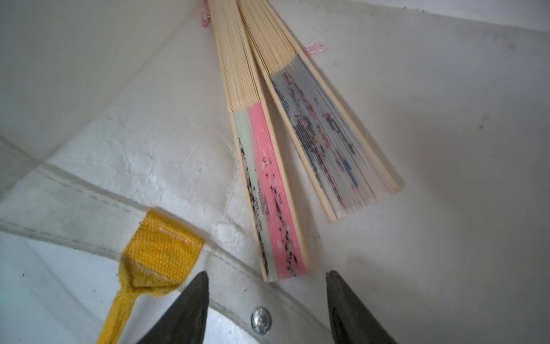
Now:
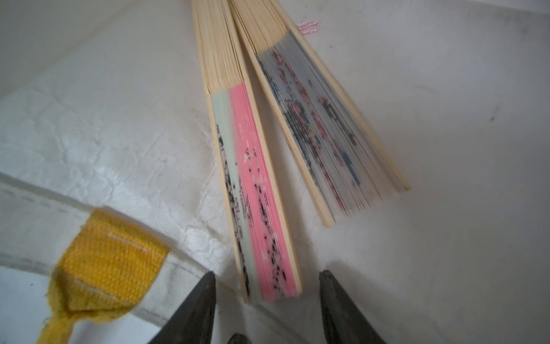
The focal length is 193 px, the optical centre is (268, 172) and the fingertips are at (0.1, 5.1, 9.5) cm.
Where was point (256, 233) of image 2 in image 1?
[272, 226]
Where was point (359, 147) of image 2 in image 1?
[357, 155]
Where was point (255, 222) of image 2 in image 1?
[271, 217]
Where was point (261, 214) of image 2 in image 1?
[276, 210]
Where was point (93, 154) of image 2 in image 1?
[148, 166]
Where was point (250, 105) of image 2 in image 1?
[266, 121]
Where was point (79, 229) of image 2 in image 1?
[139, 224]
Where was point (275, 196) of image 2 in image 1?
[288, 197]
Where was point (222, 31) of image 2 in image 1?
[241, 58]
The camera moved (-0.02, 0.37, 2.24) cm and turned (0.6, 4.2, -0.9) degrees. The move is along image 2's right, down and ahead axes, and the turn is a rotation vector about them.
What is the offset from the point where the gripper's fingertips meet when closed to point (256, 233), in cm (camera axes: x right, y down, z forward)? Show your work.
Match in image 1: (272, 226)
Lens distortion: small
With the camera's turn undone = (272, 226) rotated by (-0.6, -4.2, 0.9) degrees = (257, 228)
Disparity in y = 228 - 233 = -5 px, too small to triangulate
Depth: about 9.7 cm
Right of the camera: about -0.6 cm
Down from the camera: about 2.9 cm
Offset = (right, down, depth) - fingertips = (-0.6, 2.9, 9.7) - (0.1, 5.1, 9.5) = (-0.7, -2.2, 0.2) cm
Between the fingers? no
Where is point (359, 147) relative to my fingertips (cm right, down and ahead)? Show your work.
Match in image 1: (357, 155)
Lens distortion: small, but non-square pixels can throw off triangulation
Depth: about 10.9 cm
Right of the camera = (x - centre x) * depth / focal length = (359 - 268) * 10.9 / 193 = 5.1 cm
Down from the camera = (y - centre y) * depth / focal length = (147 - 172) * 10.9 / 193 = -1.4 cm
Offset = (right, down, depth) - fingertips = (5.1, -1.4, 10.9) - (0.1, 5.1, 9.5) = (5.0, -6.5, 1.4) cm
Between the fingers? no
